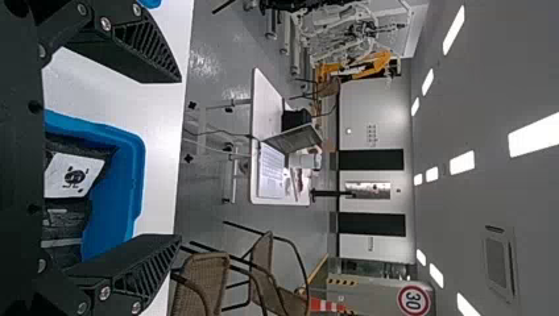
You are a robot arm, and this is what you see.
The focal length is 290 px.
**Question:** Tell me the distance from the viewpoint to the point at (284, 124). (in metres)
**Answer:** It's 1.596 m away.

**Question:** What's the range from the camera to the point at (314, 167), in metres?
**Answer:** About 1.652 m.

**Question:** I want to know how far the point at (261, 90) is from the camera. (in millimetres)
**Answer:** It's about 1314 mm away.

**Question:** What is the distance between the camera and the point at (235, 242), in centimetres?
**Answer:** Estimated at 258.1 cm.

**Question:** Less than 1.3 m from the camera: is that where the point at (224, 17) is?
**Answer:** no

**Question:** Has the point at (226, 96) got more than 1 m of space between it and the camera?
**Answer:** yes

